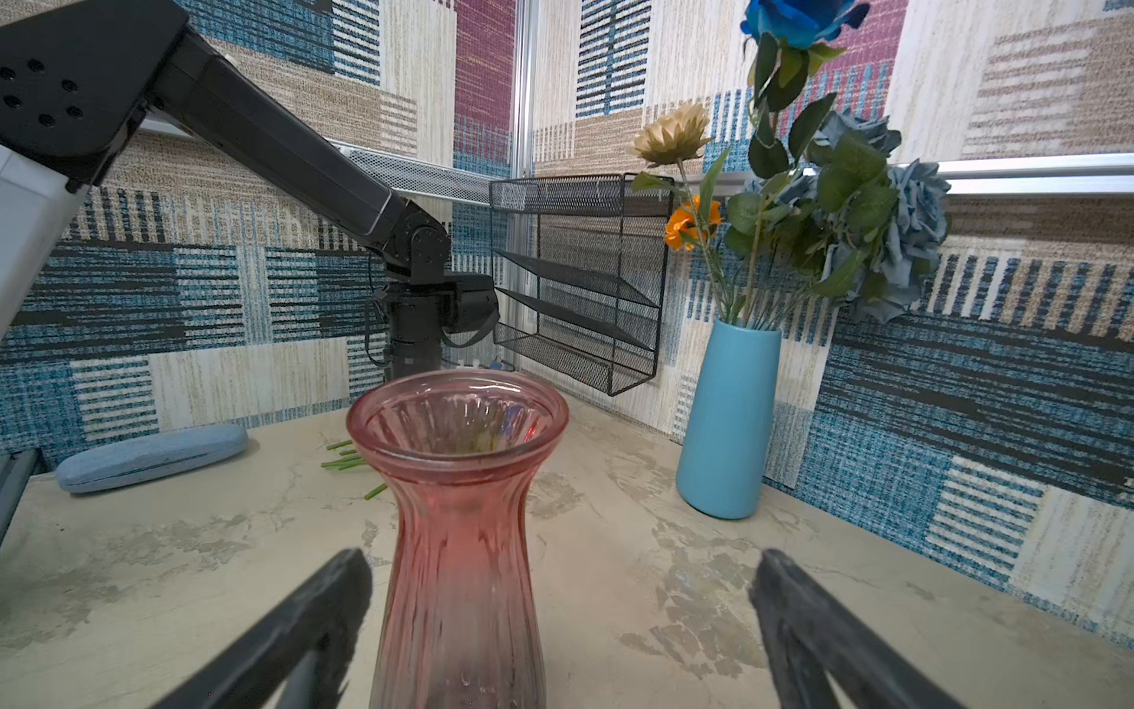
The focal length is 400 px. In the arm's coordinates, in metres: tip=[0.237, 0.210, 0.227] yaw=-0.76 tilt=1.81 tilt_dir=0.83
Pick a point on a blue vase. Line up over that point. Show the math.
Blue vase: pixel (734, 400)
Going straight down, the gripper lands: below the image
Gap right in the image ≈ 0.204 m
Gap up in the image ≈ 0.339 m
Image right, in the arm's axes = (cos(yaw), sin(yaw)) = (cos(-0.76), sin(-0.76)) = (0.725, -0.689)
Image up, in the arm's axes = (-sin(yaw), cos(yaw)) = (0.689, 0.725)
Move = gap right × image right + gap up × image up = 0.204 × (0.725, -0.689) + 0.339 × (0.689, 0.725) = (0.381, 0.105) m
New position = tip + move = (0.237, 0.210) + (0.381, 0.105) = (0.618, 0.315) m
Length of the move = √(0.381² + 0.105²) = 0.395 m
Lined up before moving (within 0.02 m)? 0.395 ≥ 0.02, so no
